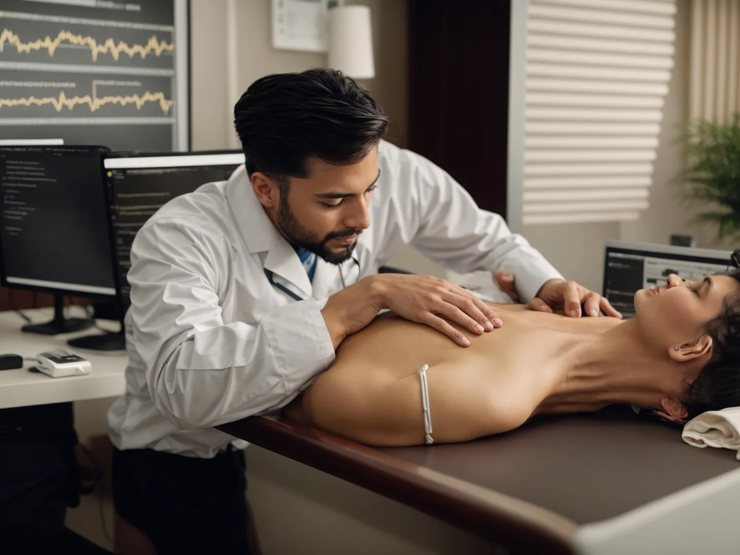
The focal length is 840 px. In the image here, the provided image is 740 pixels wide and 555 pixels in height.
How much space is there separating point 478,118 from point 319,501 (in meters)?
1.95

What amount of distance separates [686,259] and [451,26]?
1650 millimetres

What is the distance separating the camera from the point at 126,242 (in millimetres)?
2135

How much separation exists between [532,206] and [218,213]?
166 centimetres

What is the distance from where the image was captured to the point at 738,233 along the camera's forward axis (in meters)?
3.64

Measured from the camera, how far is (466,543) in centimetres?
114

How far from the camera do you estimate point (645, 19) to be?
321cm

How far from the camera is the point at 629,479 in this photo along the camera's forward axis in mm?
1164

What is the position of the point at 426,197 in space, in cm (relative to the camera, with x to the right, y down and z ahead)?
(14, -20, 215)

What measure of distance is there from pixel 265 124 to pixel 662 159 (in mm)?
2750

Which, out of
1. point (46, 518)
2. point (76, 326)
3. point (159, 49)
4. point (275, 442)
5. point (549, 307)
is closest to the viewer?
point (275, 442)

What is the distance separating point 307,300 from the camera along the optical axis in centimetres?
147

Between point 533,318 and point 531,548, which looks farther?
point 533,318

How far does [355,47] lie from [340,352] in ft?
6.23

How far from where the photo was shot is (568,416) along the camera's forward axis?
148cm

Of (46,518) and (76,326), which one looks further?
(76,326)

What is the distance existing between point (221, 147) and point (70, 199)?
1.03 meters

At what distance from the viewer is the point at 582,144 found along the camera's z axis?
3.18 m

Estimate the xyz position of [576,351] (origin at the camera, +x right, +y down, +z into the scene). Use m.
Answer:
(0.36, 0.13, 1.47)

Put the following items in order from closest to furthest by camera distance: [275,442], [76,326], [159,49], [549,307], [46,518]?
[275,442]
[549,307]
[46,518]
[76,326]
[159,49]

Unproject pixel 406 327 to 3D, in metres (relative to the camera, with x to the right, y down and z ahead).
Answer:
(0.06, 0.09, 1.49)

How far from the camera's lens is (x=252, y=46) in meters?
3.24
